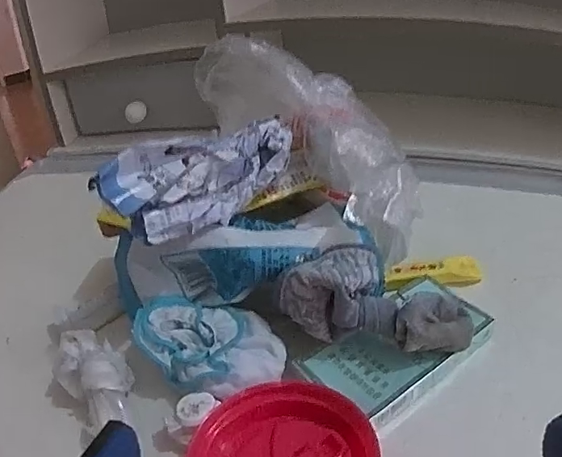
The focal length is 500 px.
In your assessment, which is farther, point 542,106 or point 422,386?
point 542,106

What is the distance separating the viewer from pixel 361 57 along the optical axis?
0.558 m

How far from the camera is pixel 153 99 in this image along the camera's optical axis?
0.530 m

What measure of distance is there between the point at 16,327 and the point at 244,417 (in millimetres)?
203

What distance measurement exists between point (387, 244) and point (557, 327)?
112mm

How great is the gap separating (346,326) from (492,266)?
0.125 m

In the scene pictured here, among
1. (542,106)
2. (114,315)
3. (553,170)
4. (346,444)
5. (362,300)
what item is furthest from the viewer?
(542,106)

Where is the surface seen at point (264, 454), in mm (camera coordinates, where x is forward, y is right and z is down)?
(212, -9, 103)

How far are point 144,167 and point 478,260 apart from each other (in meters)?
0.212

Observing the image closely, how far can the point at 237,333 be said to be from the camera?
0.814ft

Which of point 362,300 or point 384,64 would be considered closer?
point 362,300

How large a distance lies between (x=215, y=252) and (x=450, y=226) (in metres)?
0.175

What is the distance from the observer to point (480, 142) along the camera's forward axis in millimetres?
440

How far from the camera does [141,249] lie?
277mm

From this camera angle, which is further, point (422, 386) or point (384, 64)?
point (384, 64)

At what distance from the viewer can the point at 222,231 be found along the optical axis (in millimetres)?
262

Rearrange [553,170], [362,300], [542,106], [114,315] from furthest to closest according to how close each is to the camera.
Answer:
[542,106]
[553,170]
[114,315]
[362,300]

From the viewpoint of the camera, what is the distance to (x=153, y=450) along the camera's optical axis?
0.225m

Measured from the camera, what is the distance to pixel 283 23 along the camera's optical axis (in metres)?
0.425

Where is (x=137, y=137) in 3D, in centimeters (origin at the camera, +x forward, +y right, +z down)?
(55.1, -16.6, -10.6)

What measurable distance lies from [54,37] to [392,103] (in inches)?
16.43

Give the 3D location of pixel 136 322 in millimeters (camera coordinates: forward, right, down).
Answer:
(254, -78, 48)

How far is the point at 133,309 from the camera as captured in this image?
0.928 feet
